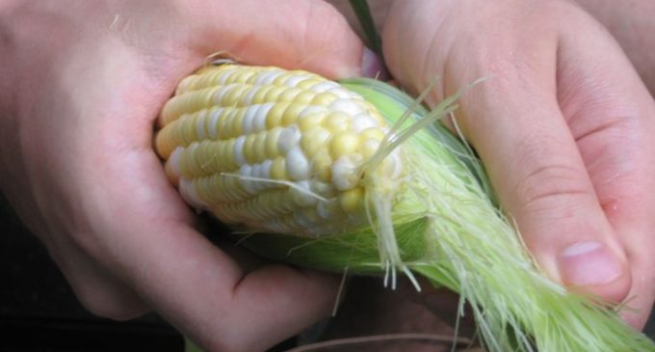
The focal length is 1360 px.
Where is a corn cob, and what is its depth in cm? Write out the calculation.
Position in the image: (272, 148)
Edges: (160, 123), (401, 174)
Span in the image = √((401 − 160)² + (174 − 123)²) = 246 px
Real span ≈ 7.5 cm
Depth = focal length × real span ÷ span in the image = 1360 × 7.5 ÷ 246 = 41.5 cm
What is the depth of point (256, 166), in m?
0.41
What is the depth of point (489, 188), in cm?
44.4
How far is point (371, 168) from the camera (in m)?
0.38
